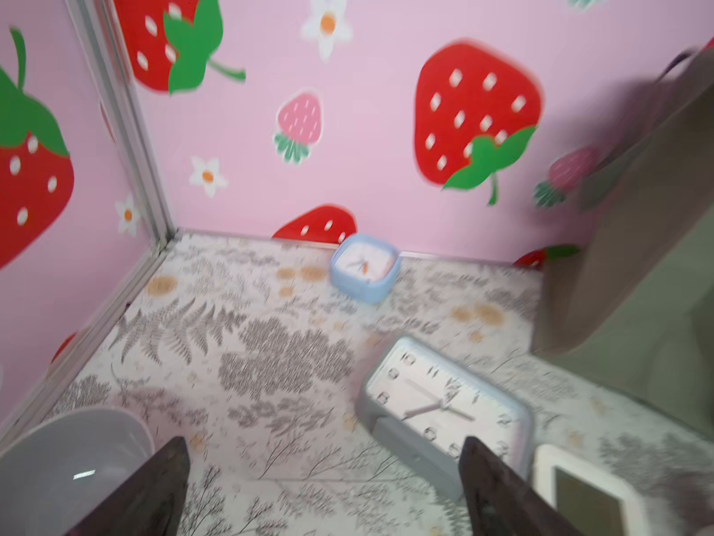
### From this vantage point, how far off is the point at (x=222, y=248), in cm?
Approximately 47.3 cm.

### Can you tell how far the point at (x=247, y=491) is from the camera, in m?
Roughly 0.237 m.

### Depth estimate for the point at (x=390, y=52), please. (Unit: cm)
Somewhere near 34.7 cm.

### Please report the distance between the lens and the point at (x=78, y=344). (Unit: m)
I'd estimate 0.323 m.

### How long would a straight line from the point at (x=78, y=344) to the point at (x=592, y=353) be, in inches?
Around 23.2 in.

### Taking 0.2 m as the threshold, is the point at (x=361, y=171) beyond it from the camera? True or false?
true

